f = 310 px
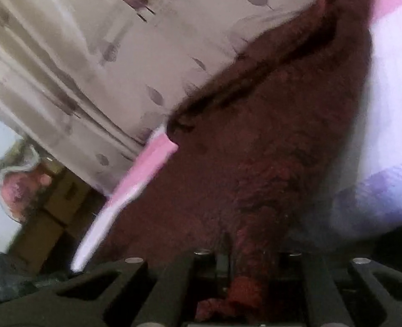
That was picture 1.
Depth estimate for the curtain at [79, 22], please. 0.90 m
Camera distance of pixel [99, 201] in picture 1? 1.40 m
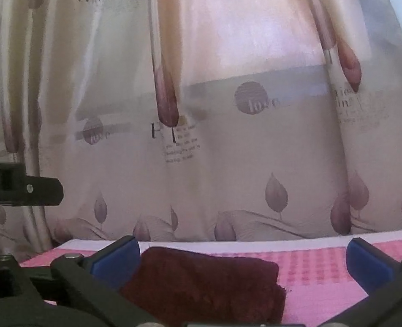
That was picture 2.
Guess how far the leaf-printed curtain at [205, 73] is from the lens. 0.72 m
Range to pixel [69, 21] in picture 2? 0.82 m
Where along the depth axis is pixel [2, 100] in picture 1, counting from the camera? 1.25 m
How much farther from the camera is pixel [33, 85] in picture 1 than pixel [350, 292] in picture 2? 0.74 m
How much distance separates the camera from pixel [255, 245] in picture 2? 0.68 m
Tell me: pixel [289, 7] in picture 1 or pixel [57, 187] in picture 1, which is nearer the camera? Pixel [289, 7] in picture 1
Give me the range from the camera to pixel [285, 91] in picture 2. 0.66 m
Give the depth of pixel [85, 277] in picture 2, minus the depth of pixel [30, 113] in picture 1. -1.19 m
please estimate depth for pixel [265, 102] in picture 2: 0.68 m
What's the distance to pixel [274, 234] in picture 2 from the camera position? 0.69 m
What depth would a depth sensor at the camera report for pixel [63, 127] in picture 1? 1.25 m
